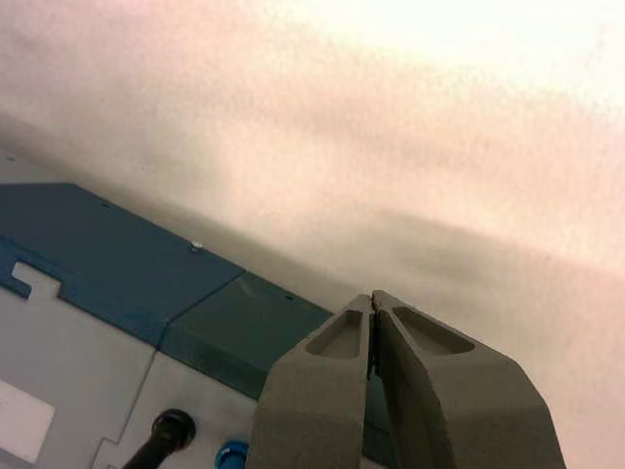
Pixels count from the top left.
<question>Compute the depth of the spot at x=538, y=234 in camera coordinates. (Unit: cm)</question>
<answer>19.3</answer>
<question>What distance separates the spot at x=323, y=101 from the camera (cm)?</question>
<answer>20.5</answer>
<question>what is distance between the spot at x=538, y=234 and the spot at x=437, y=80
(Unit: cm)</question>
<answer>8.9</answer>
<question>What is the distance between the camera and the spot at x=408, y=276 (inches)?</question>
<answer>8.1</answer>
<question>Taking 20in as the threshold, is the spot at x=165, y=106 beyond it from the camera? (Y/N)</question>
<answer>N</answer>
